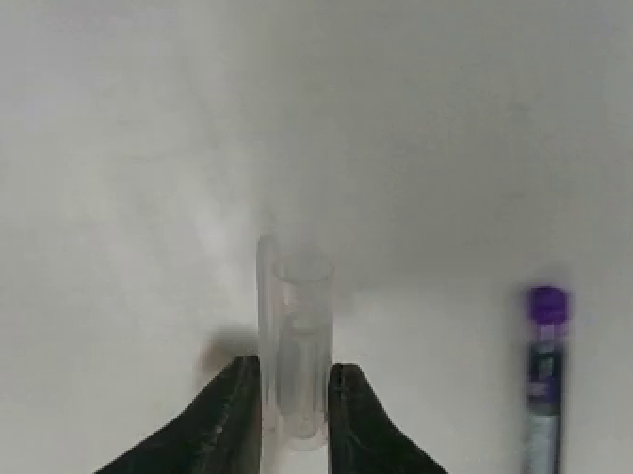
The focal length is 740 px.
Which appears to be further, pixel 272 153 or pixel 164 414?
pixel 164 414

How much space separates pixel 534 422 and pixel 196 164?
9.5 cm

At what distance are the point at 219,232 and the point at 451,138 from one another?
5.3 centimetres

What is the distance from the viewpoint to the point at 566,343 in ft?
0.54

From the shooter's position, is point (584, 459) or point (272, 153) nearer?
point (272, 153)

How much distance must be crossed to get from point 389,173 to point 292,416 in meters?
0.06

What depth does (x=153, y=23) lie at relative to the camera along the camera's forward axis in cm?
14.4

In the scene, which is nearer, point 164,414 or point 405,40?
point 405,40

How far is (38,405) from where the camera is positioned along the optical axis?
0.597 feet

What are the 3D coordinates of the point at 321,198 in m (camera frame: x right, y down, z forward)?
(0.001, -0.008, 0.156)

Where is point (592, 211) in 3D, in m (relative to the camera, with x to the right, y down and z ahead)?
(0.057, -0.005, 0.152)

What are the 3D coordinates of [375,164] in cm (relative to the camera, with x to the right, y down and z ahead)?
(1.2, -1.5, 15.2)

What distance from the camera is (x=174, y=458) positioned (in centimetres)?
9.1

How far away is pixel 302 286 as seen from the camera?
0.16 metres

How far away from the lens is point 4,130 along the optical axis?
0.15 meters

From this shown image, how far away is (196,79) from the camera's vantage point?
0.15m

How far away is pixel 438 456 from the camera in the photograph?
0.588 ft

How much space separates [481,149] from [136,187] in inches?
2.83

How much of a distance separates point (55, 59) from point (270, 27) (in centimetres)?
4.3

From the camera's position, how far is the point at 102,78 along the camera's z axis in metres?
0.15

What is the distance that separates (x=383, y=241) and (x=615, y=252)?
0.05 metres
